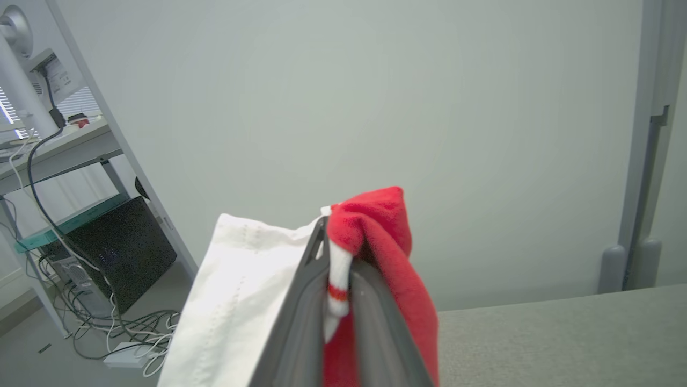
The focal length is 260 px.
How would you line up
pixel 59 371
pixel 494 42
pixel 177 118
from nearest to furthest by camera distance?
pixel 494 42, pixel 177 118, pixel 59 371

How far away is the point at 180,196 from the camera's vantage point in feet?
1.692

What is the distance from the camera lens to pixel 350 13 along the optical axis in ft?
1.214

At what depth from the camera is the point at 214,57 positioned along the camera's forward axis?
1.328 feet

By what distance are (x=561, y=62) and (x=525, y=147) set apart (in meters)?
0.132

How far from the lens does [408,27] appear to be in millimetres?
373

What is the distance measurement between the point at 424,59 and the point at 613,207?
43.0cm

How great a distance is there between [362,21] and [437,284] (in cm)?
50.8

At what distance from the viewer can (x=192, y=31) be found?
392mm

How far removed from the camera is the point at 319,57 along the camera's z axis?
40.0 centimetres

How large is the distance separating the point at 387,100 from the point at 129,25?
422mm

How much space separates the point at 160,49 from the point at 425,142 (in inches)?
17.75

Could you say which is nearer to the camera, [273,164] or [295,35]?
[295,35]

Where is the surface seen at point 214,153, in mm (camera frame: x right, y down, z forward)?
(-228, -57, 475)

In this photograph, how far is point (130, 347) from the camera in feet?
3.233

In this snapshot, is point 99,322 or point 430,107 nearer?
point 430,107

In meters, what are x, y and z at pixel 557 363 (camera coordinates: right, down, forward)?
(0.207, 0.170, 0.237)

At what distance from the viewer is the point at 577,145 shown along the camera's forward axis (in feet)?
1.363

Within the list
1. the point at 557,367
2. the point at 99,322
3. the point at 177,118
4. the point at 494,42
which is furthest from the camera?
the point at 99,322

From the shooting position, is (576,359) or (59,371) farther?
(59,371)

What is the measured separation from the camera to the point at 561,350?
0.249m

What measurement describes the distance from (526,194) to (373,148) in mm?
282

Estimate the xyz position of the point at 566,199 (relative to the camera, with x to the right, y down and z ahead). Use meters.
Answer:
(0.397, 0.025, 0.450)
